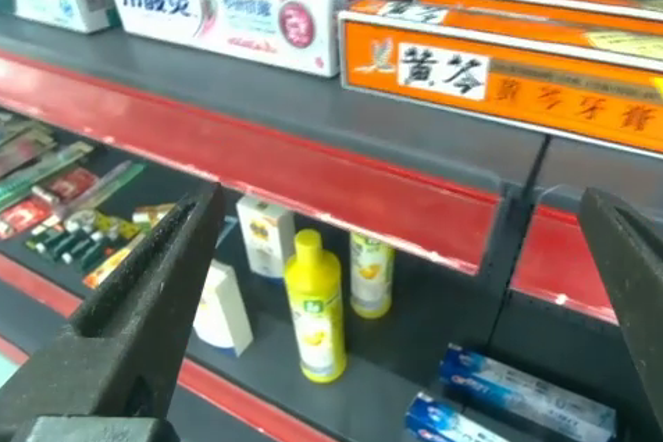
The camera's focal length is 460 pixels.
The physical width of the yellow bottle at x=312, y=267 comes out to 5 centimeters.
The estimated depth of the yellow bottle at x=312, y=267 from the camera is 46 centimeters.
